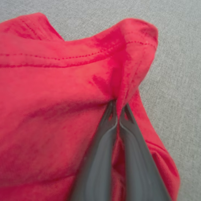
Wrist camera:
distance from camera to the spot at <156, 111>? Reply in plain English. Approximately 108 mm.
How far into the scene is the spot at <184, 75>, counting from the camera? Reply in plain English. Close to 130 mm.
Depth reading at the spot at <200, 119>? Reply in plain English. 112 mm, roughly.
Range to the spot at <178, 71>? Reply in plain English. About 131 mm.
How much extra distance from the camera does the spot at <167, 8> have compared with the spot at <112, 121>? Reply in plain English. 98 mm behind.
Say the depth of the spot at <74, 33>. Reply in plain English. 134 mm from the camera.
what's the real distance the spot at <156, 111> to the spot at <167, 8>
Reply in plain English. Straight line: 167 mm.
